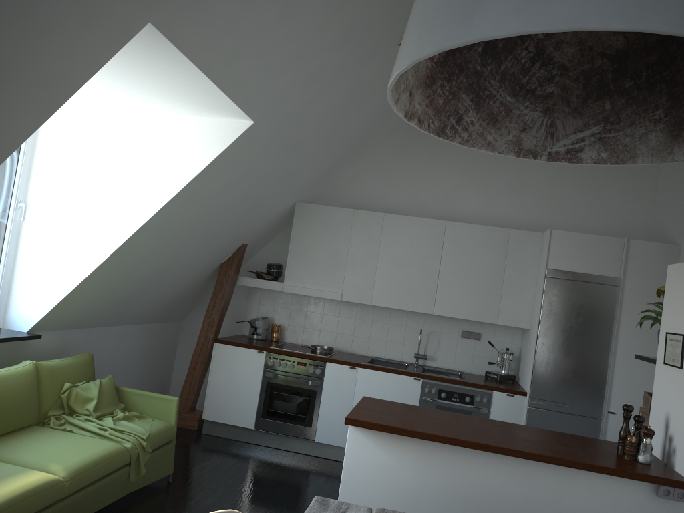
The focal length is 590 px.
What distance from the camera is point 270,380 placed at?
5559 millimetres

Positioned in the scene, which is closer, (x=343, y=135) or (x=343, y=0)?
(x=343, y=0)

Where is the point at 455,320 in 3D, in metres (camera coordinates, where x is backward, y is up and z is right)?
(-6.04, -0.65, 1.16)

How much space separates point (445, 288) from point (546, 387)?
1.25 meters

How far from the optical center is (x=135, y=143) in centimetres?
408

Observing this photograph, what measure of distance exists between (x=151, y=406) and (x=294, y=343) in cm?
214

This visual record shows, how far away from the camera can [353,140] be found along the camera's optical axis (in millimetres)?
5642

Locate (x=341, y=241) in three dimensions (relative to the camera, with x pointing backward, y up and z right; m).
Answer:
(-5.83, 0.15, 0.00)

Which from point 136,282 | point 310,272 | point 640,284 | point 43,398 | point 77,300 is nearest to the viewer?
point 43,398

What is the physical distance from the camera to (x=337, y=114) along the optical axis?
485cm

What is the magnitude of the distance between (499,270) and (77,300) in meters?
3.62

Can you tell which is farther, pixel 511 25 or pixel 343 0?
pixel 343 0

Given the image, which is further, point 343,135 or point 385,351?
point 385,351

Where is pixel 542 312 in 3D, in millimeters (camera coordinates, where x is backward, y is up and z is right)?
(-5159, -486, 1748)

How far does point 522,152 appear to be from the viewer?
141 centimetres

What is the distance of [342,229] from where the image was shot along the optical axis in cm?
584

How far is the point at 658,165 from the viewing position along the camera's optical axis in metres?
5.82

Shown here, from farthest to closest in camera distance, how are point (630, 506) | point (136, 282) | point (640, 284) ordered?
1. point (640, 284)
2. point (136, 282)
3. point (630, 506)

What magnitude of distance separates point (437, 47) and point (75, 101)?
3.88m

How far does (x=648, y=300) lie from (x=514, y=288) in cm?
112

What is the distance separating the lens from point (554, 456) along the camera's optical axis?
2.91 metres

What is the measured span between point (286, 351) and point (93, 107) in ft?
8.79

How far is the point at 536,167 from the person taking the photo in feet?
19.8
